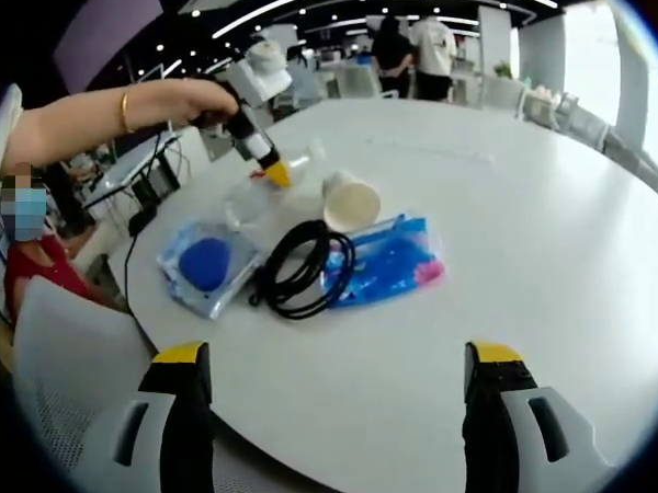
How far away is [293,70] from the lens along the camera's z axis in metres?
2.193

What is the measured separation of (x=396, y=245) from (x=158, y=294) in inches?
13.23

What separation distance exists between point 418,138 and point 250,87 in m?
0.431

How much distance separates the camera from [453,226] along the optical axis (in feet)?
0.899

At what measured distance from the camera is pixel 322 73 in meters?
2.744

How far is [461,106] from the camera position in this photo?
74.1 cm

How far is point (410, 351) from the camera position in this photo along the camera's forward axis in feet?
0.589

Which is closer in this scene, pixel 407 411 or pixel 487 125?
pixel 407 411

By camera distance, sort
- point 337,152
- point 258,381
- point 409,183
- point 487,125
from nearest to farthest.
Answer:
point 258,381 → point 409,183 → point 337,152 → point 487,125

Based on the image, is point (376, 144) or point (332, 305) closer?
point (332, 305)

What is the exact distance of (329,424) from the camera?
14.6 centimetres

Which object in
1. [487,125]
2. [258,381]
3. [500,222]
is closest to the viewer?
[258,381]

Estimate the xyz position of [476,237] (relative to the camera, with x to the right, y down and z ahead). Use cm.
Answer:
(18.8, -1.2, 25.5)

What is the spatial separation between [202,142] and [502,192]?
221.7 centimetres

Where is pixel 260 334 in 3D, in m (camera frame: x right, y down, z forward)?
(-0.069, 0.089, 0.215)

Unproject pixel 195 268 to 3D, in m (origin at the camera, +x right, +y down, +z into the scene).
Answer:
(-0.184, 0.031, 0.283)

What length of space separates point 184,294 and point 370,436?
268 mm

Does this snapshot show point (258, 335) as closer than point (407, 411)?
No

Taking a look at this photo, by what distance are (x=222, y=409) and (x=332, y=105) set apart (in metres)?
1.083

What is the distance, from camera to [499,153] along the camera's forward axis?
0.408m

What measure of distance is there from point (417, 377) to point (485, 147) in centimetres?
54.4

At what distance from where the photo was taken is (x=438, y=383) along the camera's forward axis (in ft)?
0.500

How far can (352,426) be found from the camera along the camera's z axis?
142mm
